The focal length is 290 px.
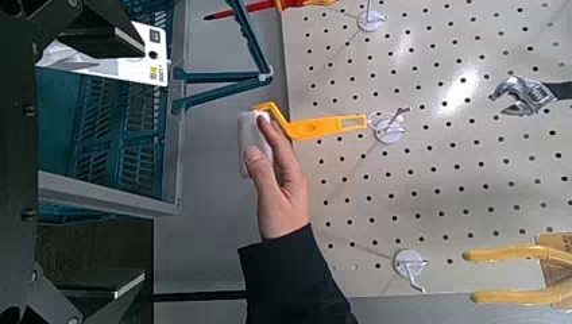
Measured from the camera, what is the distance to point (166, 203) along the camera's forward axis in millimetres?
288

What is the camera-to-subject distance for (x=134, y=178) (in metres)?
0.332

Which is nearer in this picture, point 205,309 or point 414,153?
point 414,153

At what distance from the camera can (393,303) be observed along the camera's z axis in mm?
385

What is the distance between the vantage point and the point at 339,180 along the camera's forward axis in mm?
401

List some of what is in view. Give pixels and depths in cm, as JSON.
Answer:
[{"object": "roller", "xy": [317, 127], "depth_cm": 34.1}]

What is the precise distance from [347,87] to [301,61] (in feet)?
0.272

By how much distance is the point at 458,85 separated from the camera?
0.390 meters

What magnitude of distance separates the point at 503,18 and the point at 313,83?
0.270 meters

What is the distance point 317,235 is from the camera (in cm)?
39.4

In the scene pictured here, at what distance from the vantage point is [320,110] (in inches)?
16.73

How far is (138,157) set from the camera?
0.332 m

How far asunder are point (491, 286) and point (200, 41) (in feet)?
1.906

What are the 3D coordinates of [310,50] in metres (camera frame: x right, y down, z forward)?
(0.036, -0.174, 0.446)

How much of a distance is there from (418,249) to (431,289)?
49 mm

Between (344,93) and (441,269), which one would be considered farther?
(344,93)

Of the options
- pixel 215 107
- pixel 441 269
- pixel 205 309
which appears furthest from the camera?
pixel 215 107

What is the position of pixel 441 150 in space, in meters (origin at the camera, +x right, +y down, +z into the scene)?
(0.202, -0.018, 0.380)
